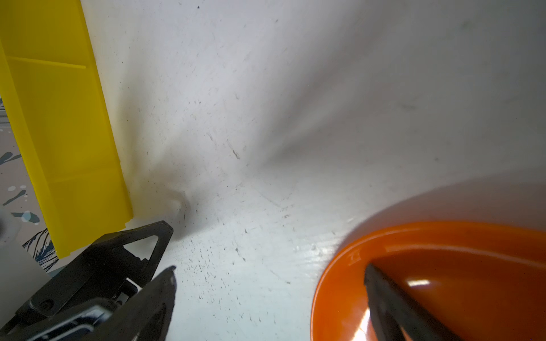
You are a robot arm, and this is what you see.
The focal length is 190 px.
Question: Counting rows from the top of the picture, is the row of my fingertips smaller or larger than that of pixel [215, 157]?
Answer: larger

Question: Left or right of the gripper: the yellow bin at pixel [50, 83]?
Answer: left

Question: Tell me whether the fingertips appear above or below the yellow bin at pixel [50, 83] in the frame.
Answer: below

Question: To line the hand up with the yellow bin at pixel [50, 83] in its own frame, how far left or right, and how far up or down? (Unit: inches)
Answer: 11.9 to the left, 2.7 up

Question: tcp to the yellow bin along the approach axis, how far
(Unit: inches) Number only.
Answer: 8.4

